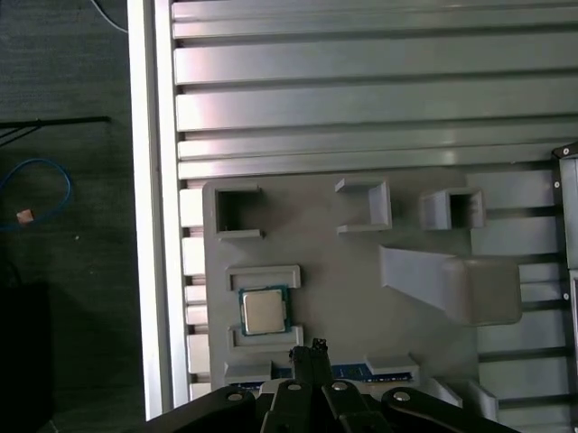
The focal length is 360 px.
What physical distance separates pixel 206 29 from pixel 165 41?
0.04m

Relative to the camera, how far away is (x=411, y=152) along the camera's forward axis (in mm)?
302

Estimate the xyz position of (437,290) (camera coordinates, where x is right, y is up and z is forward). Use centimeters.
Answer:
(7.5, -3.5, 17.8)

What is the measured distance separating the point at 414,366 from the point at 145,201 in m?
0.25

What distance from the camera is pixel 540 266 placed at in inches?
11.89

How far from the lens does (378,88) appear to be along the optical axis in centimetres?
30.2

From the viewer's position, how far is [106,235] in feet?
3.75

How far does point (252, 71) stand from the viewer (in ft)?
0.99

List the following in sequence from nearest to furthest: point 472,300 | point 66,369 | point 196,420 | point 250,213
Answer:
1. point 196,420
2. point 472,300
3. point 250,213
4. point 66,369

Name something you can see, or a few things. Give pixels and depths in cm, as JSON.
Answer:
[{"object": "green-and-blue memory stick", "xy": [361, 370], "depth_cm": 27.7}, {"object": "cpu", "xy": [264, 310], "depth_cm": 27.4}]

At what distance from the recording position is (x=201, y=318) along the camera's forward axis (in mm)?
293

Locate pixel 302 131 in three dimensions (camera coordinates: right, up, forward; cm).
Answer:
(1.2, 7.6, 30.1)

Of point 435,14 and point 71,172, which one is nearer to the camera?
point 435,14

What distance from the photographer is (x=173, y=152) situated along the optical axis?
0.30 meters

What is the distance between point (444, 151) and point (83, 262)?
116.4 centimetres

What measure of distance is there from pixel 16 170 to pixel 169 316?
1.19 meters

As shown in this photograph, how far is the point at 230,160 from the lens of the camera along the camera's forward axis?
0.30 meters

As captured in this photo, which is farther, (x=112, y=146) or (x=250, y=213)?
(x=112, y=146)
